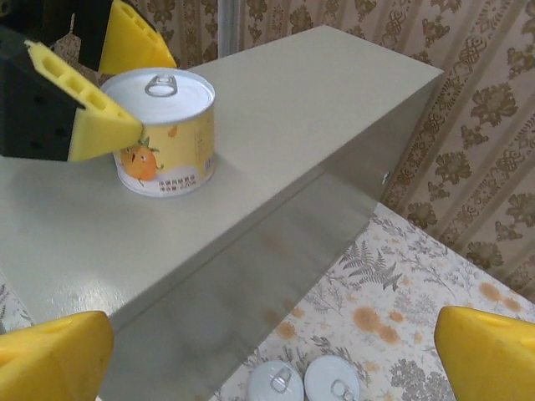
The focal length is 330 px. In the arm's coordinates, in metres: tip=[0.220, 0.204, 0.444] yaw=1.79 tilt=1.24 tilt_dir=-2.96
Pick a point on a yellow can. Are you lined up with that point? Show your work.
Yellow can: pixel (168, 142)
Going straight down, the gripper lands: below the image
Error right in the image ≈ -0.061 m
Error up in the image ≈ 0.130 m
Image right, in the arm's axes = (cos(yaw), sin(yaw)) = (cos(1.79), sin(1.79)) = (-0.217, 0.976)
Image up, in the arm's axes = (-sin(yaw), cos(yaw)) = (-0.976, -0.217)
Move = error right × image right + error up × image up = -0.061 × (-0.217, 0.976) + 0.130 × (-0.976, -0.217) = (-0.114, -0.088) m
New position = tip + move = (0.220, 0.204) + (-0.114, -0.088) = (0.106, 0.116) m
Length of the move = √((-0.114)² + (-0.088)²) = 0.144 m
Lined up (within 0.02 m)? 0.144 ≥ 0.02, so no
